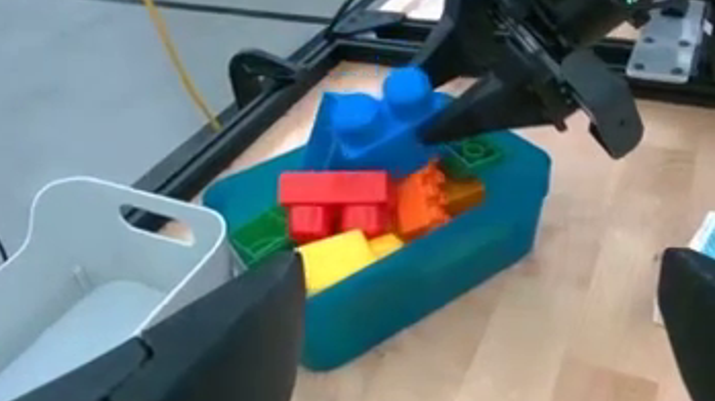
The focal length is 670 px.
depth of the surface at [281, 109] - 59.5 centimeters
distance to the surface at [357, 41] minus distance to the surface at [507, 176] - 24.5 centimeters
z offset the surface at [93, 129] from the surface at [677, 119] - 187.5 centimeters
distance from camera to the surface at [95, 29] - 314.5 centimeters
